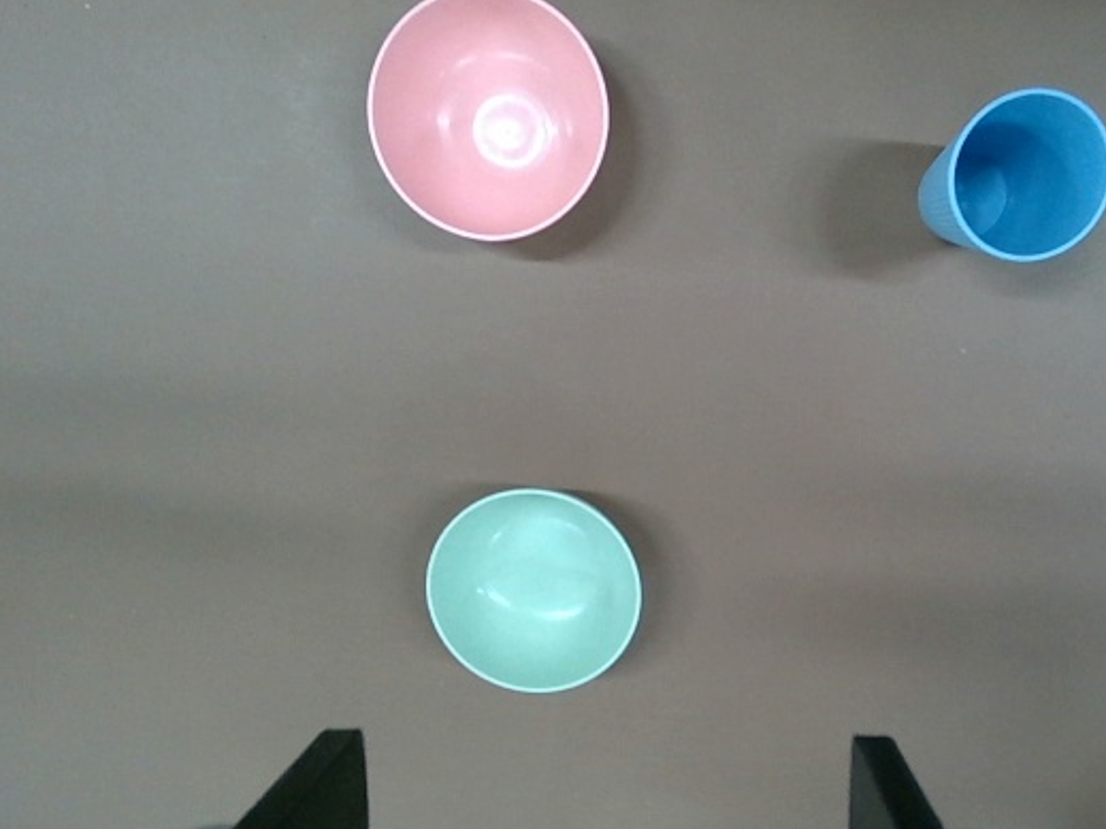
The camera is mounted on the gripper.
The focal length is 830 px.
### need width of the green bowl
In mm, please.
136

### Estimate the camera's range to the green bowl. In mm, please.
562

